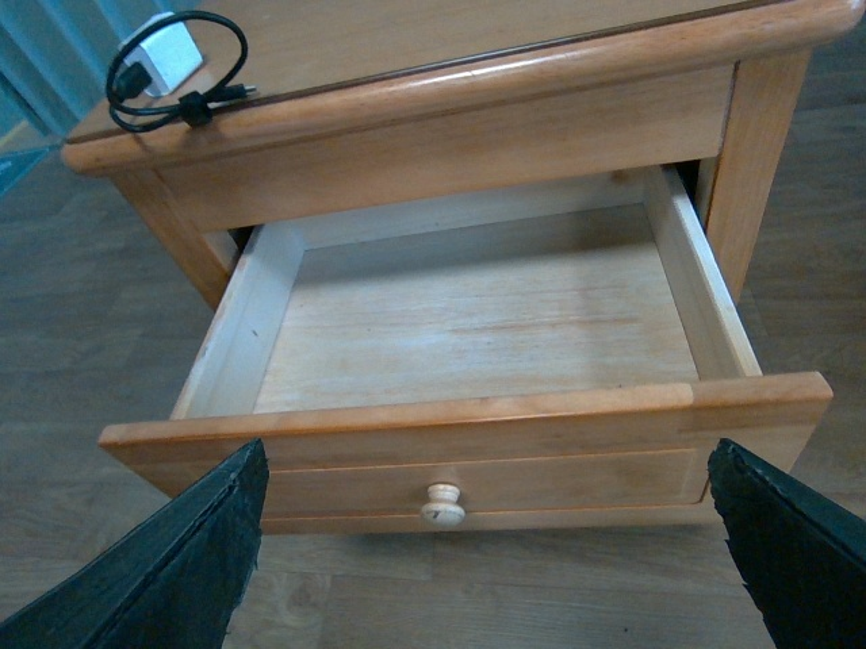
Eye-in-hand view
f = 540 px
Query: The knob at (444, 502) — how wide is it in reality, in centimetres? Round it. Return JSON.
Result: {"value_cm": 2}
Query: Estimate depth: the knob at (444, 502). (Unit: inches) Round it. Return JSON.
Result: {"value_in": 12}
